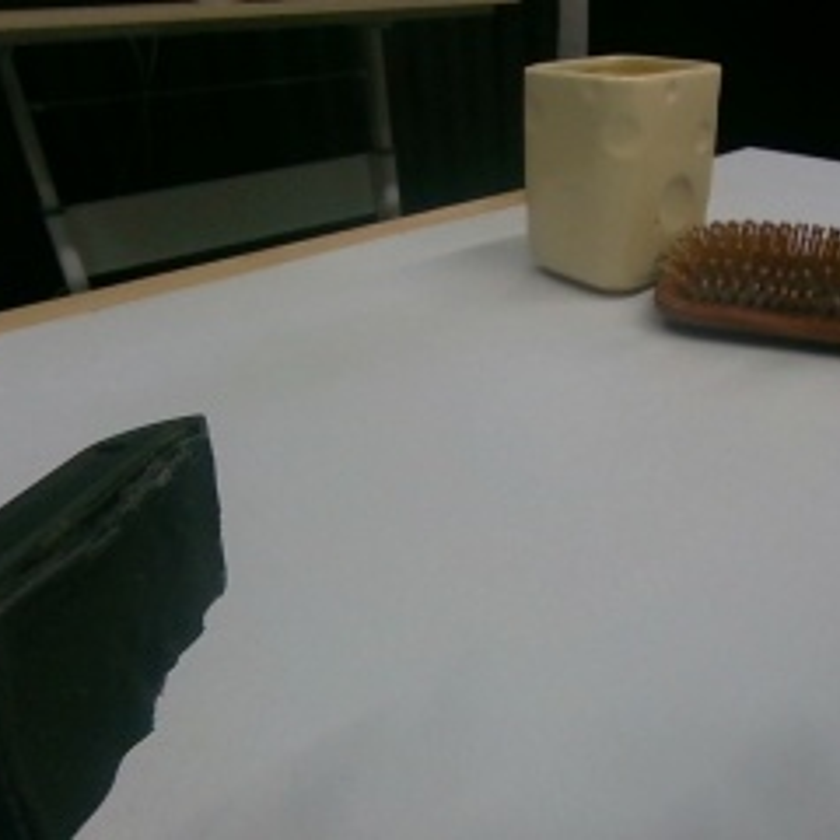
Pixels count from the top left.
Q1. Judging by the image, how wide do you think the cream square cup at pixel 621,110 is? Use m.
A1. 0.097 metres

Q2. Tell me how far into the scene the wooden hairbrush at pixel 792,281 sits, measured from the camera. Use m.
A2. 0.343 metres

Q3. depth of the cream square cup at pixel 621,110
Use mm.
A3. 363 millimetres

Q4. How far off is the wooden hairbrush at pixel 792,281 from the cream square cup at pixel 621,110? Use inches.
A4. 4.6 inches

